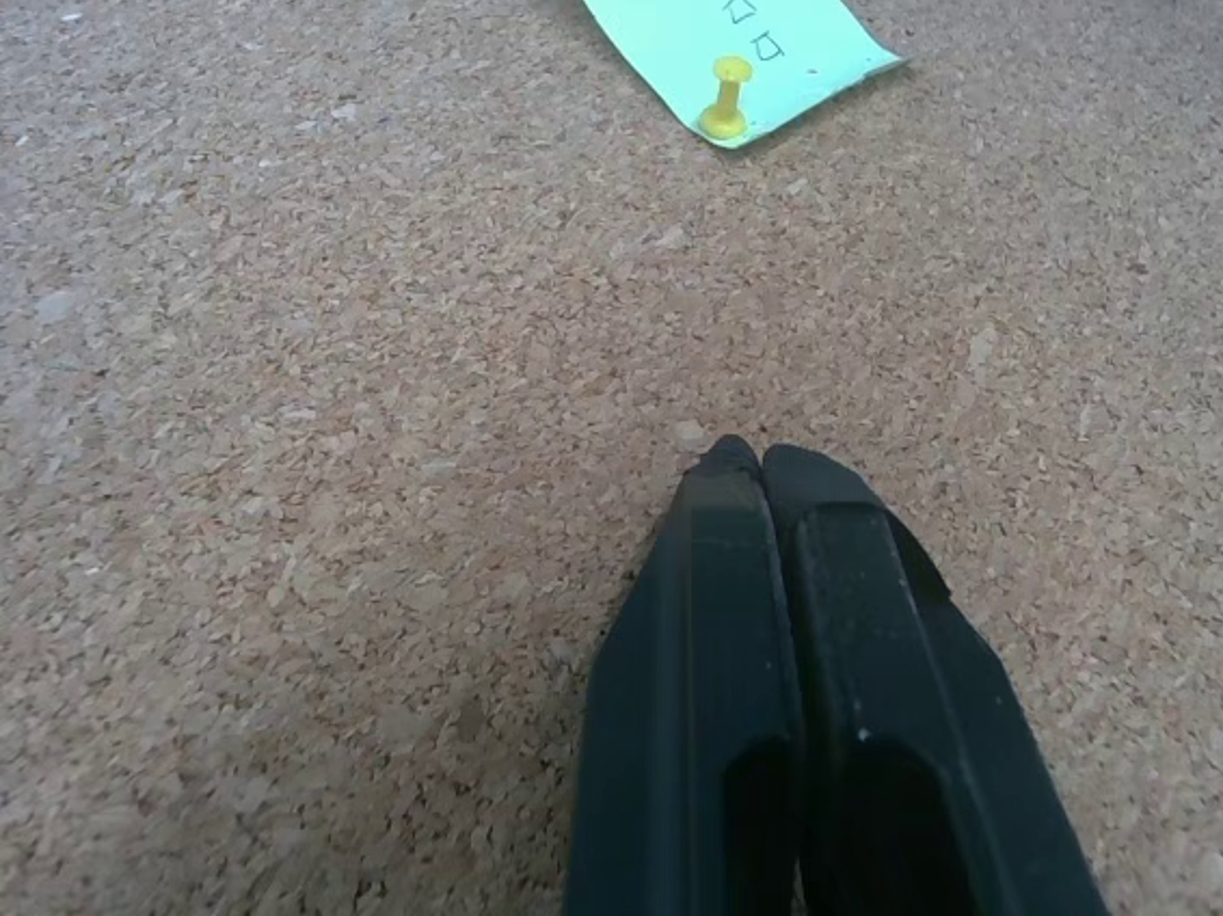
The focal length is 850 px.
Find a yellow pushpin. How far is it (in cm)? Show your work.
Location: (722, 122)
Endpoints: (722, 139), (729, 57)
Size in the image = √((729 - 722)² + (139 - 57)²) = 82 px
Real size ≈ 1.4 cm
Depth = focal length × real size / size in the image = 850 × 1.4 / 82 = 14.5 cm
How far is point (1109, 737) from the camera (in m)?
0.09
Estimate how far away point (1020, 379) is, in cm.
12.1
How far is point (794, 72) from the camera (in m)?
0.16
